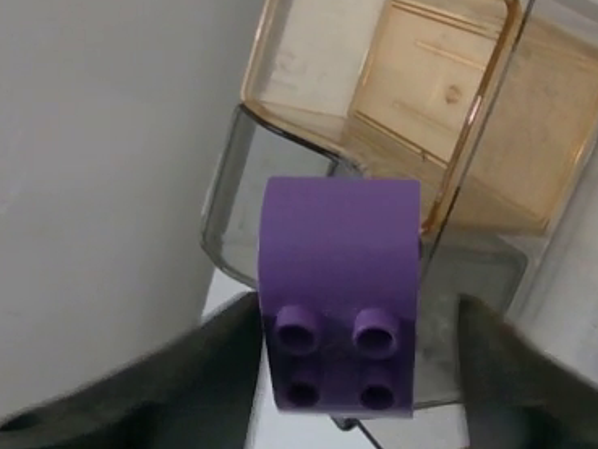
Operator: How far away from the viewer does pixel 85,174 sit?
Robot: 470 millimetres
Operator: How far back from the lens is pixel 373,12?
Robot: 331 millimetres
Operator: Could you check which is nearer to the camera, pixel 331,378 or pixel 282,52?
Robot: pixel 331,378
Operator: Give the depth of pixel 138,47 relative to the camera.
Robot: 448 millimetres
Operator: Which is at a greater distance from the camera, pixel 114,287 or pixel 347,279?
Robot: pixel 114,287
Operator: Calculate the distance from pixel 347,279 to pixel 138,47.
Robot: 365 millimetres
